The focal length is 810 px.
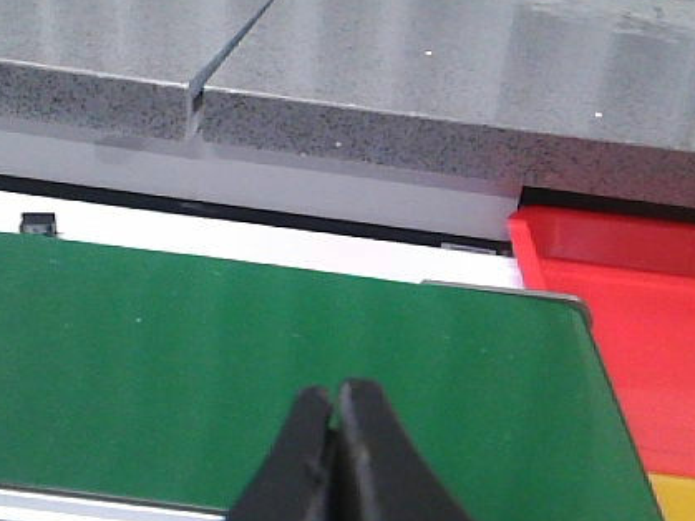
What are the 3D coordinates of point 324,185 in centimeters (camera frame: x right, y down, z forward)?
(-1.6, -5.3, 57.0)

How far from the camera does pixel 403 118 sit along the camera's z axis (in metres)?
0.523

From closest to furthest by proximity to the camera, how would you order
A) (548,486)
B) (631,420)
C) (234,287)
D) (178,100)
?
(548,486), (234,287), (631,420), (178,100)

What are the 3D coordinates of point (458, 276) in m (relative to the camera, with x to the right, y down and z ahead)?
(0.073, 0.010, 0.538)

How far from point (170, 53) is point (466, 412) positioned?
0.386 m

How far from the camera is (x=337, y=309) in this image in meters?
0.355

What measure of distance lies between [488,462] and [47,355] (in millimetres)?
165

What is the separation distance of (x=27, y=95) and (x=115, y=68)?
0.058 meters

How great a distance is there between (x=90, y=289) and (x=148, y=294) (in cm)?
2.4

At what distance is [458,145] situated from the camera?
528 mm

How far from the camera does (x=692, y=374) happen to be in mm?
468

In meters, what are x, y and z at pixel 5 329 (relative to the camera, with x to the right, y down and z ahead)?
(-0.132, 0.027, 0.317)

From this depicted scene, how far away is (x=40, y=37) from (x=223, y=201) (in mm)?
180

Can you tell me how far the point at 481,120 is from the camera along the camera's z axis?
0.526 m

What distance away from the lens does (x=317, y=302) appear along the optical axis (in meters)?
0.357

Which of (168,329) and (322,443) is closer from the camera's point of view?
(322,443)

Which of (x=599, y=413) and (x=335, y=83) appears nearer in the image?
(x=599, y=413)

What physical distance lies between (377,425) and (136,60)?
51.2 cm

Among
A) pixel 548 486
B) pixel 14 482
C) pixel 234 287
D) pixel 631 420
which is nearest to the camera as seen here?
pixel 14 482

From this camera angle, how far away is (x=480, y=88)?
1.933 ft

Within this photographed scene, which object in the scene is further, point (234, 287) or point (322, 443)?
point (234, 287)

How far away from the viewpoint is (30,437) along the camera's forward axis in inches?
10.59

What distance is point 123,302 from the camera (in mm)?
341
